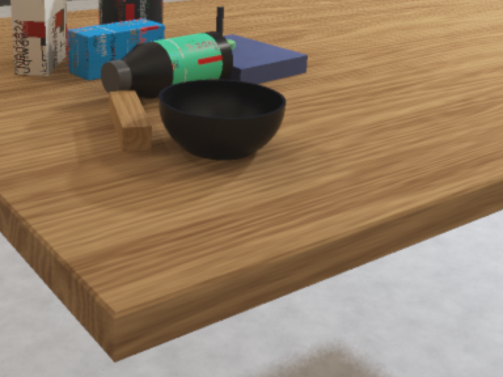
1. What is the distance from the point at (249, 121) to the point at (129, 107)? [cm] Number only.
12
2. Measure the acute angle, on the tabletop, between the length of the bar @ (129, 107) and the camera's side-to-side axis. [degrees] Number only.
73
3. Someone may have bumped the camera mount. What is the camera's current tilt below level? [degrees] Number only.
25
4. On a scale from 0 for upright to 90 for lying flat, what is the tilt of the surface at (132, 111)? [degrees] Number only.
90
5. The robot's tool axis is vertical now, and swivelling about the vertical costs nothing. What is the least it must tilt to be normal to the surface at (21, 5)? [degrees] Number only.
90
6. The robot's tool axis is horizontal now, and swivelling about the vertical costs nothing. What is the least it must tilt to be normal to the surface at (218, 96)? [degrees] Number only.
14
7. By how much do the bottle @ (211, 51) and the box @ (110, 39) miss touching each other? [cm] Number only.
5
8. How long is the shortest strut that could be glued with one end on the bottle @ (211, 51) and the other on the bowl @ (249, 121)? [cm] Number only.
6
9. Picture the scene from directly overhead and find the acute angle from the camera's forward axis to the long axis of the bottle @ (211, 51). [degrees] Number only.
43
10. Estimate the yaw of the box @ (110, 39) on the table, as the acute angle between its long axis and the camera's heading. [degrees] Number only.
42
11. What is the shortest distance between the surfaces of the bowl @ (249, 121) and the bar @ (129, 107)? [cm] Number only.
1
